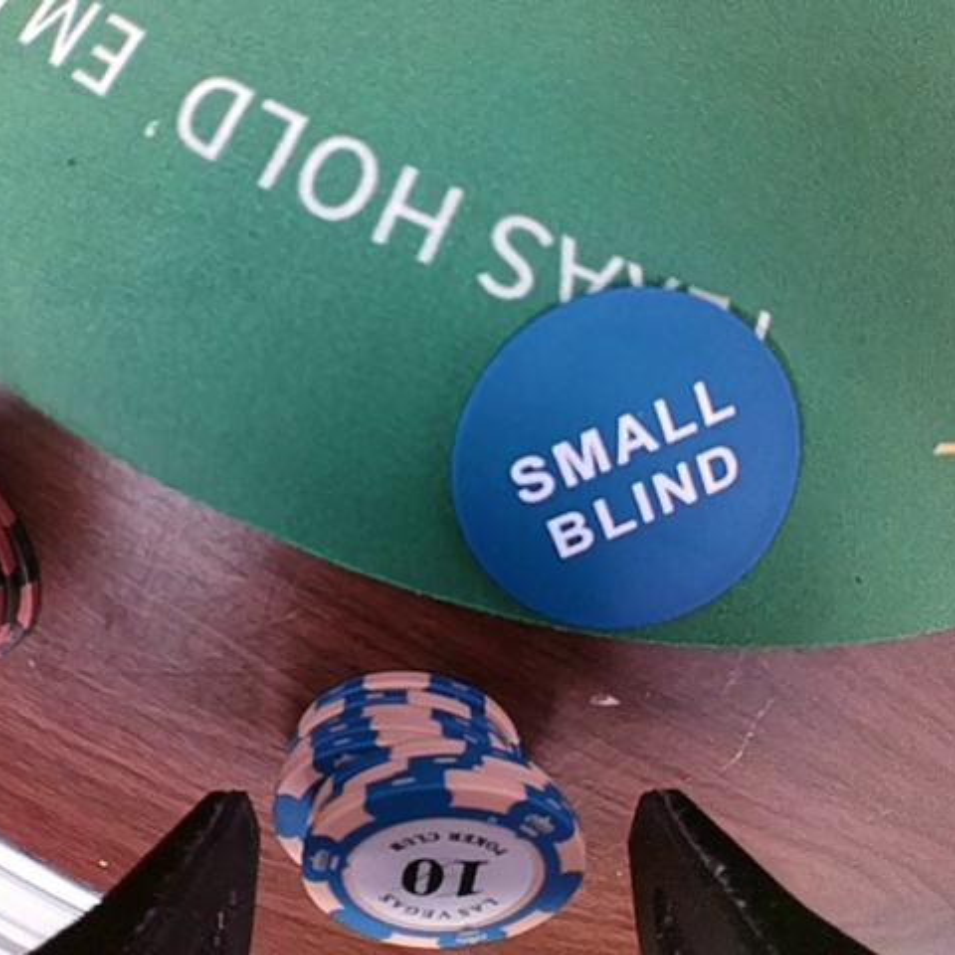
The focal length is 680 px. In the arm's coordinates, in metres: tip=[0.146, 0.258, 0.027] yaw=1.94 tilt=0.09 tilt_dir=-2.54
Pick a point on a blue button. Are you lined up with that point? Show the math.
Blue button: at (625, 476)
Going straight down, the gripper lands at: (444, 834)
Error right in the image ≈ 0.024 m
Error up in the image ≈ 0.053 m
Image right, in the arm's axes = (cos(yaw), sin(yaw)) = (cos(1.94), sin(1.94)) = (-0.361, 0.933)
Image up, in the arm's axes = (-sin(yaw), cos(yaw)) = (-0.933, -0.361)
Move = error right × image right + error up × image up = 0.024 × (-0.361, 0.933) + 0.053 × (-0.933, -0.361) = (-0.058, 0.003) m
Goal = tip + move = (0.146, 0.258) + (-0.058, 0.003) = (0.088, 0.261) m
Distance to move = √((-0.058)² + 0.003²) = 0.058 m
Lined up (within 0.02 m)? 0.058 ≥ 0.02, so no
